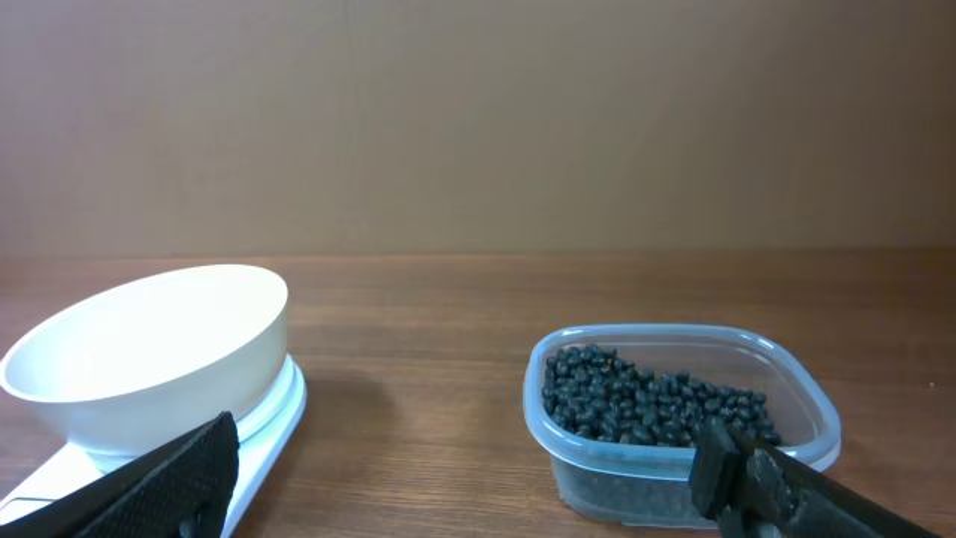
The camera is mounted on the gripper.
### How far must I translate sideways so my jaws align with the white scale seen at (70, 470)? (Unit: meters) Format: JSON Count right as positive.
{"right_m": -0.265}

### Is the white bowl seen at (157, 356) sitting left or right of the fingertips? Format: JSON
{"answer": "left"}

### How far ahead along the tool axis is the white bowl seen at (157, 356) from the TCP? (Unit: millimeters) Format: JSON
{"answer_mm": 245}

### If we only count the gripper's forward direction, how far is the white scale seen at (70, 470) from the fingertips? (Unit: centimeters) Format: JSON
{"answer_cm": 15.8}

